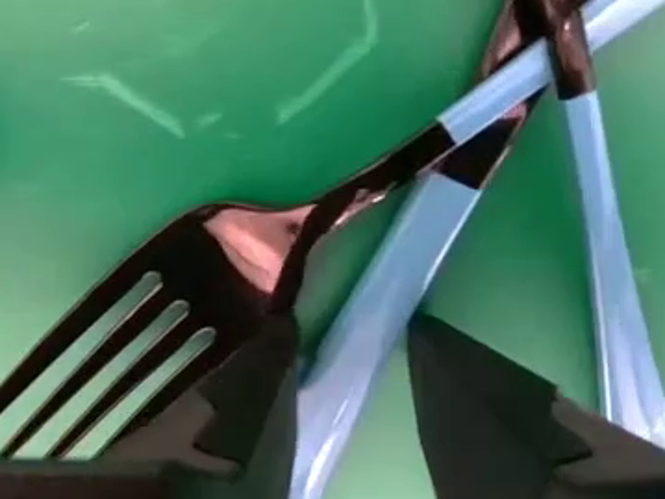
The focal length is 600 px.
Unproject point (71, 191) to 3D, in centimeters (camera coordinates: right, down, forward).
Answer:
(-4.1, -0.9, 9.1)

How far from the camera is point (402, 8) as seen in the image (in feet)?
0.262

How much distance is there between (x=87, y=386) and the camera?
0.101m

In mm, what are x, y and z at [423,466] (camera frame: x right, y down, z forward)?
(16, 39, 109)

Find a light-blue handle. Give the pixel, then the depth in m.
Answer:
[375,310], 0.095 m

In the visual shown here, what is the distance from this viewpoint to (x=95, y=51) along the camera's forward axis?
8.2cm

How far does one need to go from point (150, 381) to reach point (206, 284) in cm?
2.1

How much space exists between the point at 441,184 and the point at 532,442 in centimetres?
3.7

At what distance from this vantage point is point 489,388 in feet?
0.254

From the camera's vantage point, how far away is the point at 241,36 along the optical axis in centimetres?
8.2

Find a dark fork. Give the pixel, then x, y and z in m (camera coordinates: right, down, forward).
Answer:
[189, 279], at (-0.022, 0.005, 0.092)

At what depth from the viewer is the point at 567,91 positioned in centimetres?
8.2

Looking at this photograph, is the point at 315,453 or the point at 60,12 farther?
the point at 315,453

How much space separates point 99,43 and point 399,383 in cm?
7.0

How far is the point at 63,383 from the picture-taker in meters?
0.101

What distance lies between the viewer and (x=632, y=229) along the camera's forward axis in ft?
0.302
